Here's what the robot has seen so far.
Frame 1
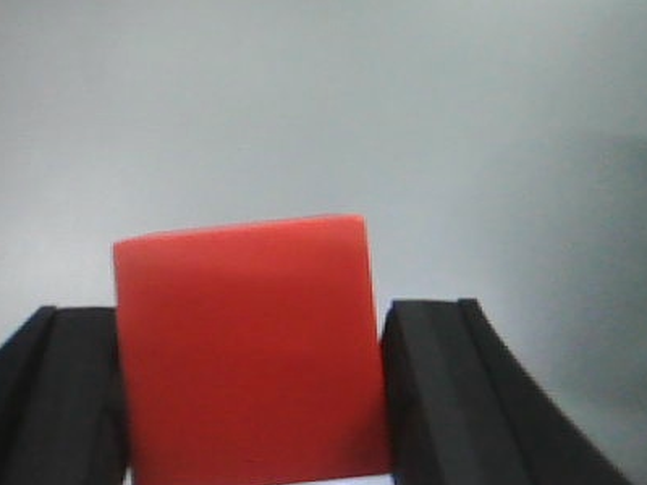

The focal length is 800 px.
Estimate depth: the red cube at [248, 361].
0.4 ft

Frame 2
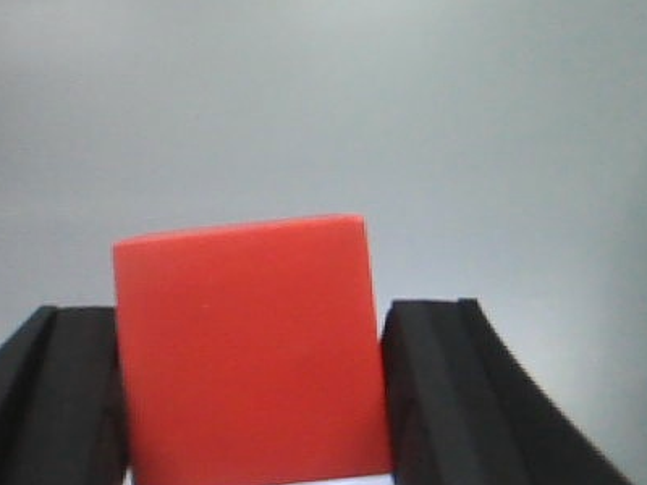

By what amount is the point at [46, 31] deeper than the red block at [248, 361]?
4.0 ft

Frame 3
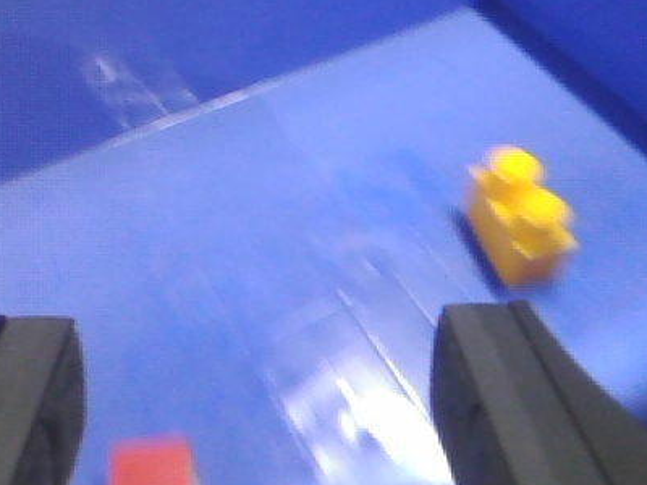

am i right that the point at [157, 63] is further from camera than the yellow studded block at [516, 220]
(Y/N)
Y

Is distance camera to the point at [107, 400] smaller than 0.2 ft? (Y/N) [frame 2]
N

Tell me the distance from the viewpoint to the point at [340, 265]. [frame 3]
1.5 ft

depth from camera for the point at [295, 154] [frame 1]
4.3 ft

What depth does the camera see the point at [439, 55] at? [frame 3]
1.9 ft

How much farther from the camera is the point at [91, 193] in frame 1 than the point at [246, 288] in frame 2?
3.7 ft

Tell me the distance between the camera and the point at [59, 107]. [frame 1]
4.3 ft

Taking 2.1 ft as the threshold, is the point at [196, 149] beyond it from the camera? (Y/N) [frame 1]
Y

